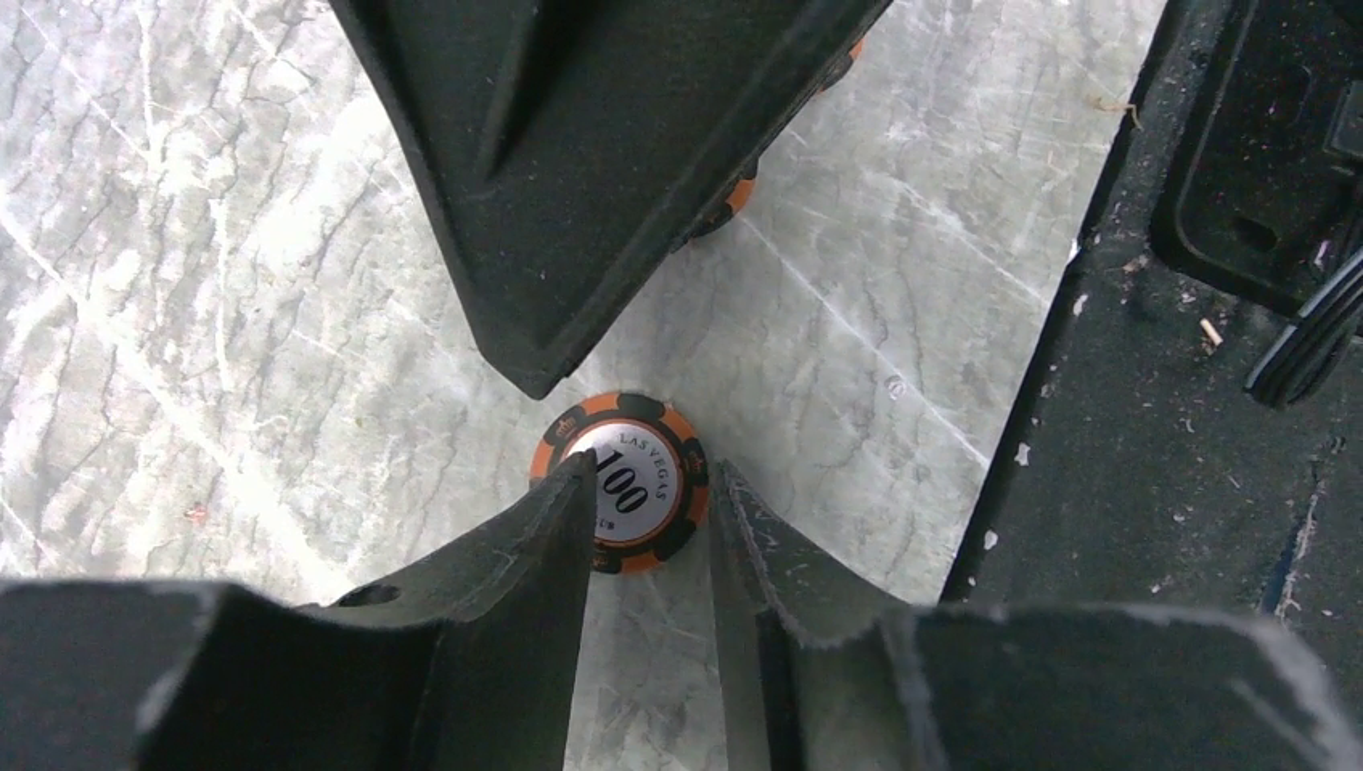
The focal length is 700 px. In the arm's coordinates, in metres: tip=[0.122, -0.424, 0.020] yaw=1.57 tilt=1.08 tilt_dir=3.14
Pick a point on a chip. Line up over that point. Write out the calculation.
Chip: at (627, 426)
Where the gripper would land: (652, 473)
Offset right in the image ≈ -0.006 m
Offset up in the image ≈ 0.011 m
Image right, in the arm's axes = (cos(yaw), sin(yaw)) = (cos(1.57), sin(1.57)) = (0.001, 1.000)
Image up, in the arm's axes = (-sin(yaw), cos(yaw)) = (-1.000, 0.001)
Move = offset right × image right + offset up × image up = -0.006 × (0.001, 1.000) + 0.011 × (-1.000, 0.001) = (-0.011, -0.006) m
Goal = tip + move = (0.122, -0.424) + (-0.011, -0.006) = (0.111, -0.430) m
Distance to move = √((-0.011)² + (-0.006)²) = 0.013 m
Already lined up (within 0.02 m)? 0.013 < 0.02, so yes
